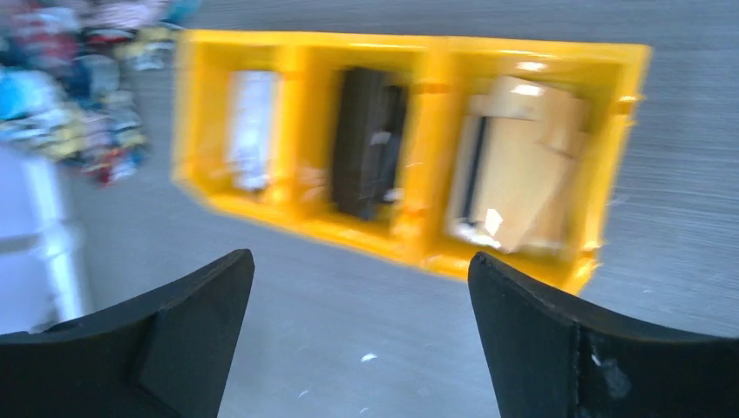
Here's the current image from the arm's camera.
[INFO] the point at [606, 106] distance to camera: 24.1 centimetres
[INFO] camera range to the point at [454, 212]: 32.6 centimetres
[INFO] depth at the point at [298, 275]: 42.4 centimetres
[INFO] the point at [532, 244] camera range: 30.6 centimetres
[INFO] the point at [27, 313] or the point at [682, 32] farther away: the point at [27, 313]
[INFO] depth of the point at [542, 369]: 8.8 centimetres
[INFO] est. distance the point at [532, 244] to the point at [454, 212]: 6.7 centimetres
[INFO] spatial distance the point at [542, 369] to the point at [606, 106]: 21.8 centimetres
